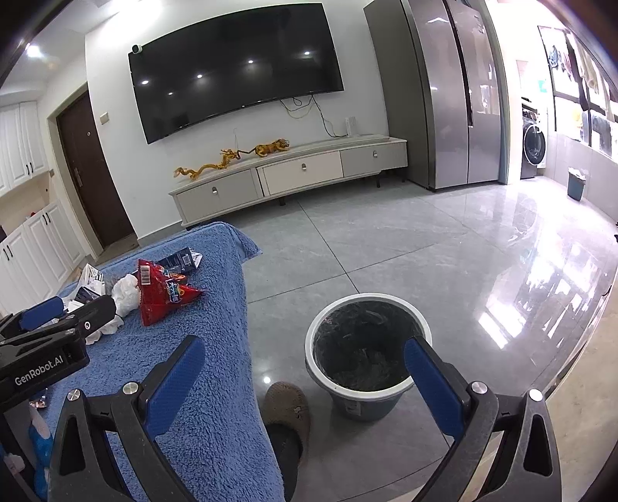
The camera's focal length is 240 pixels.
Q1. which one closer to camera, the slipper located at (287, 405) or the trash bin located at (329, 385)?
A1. trash bin

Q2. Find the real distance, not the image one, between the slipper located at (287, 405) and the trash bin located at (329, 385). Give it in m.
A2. 0.239

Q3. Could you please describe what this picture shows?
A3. It shows a bright home interior with a shiny grey tiled floor, seen from a gripper, with a lined bin, packets on a blue cloth, a wall-mounted television and a tall fridge.

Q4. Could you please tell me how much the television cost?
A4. Sorry, the photo can't show its price.

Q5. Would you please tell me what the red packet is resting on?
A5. The red packet is on the blue cloth.

